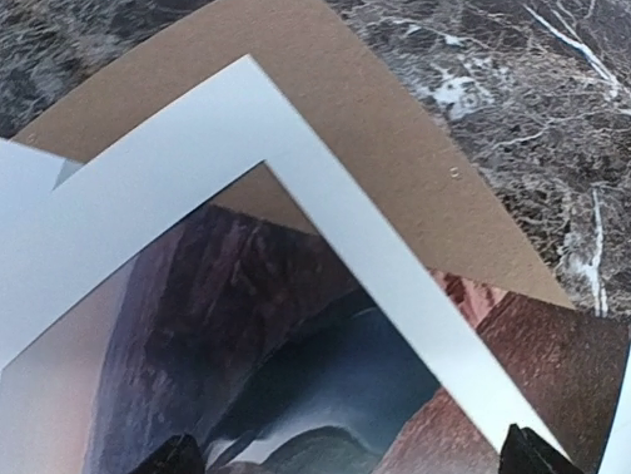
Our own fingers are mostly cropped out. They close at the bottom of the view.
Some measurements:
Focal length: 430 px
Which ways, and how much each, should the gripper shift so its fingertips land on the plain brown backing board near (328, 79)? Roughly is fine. 1 cm left; 7 cm up; 15 cm forward
